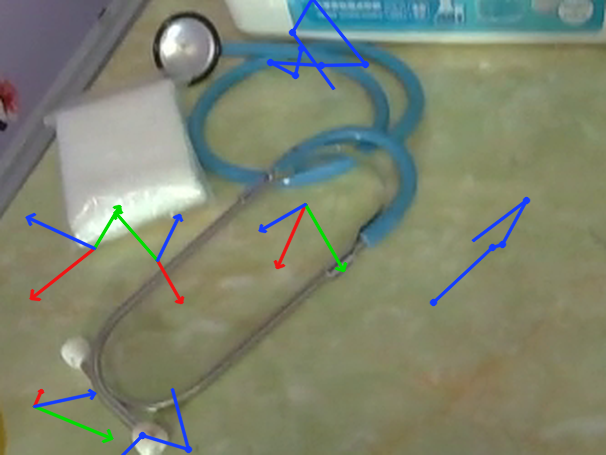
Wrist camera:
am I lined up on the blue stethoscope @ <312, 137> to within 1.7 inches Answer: No.
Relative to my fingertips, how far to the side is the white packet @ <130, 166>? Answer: Left 4.6 inches.
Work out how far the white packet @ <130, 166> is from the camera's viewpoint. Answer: 14.4 inches.
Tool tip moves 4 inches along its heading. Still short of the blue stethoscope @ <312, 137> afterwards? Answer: Yes.
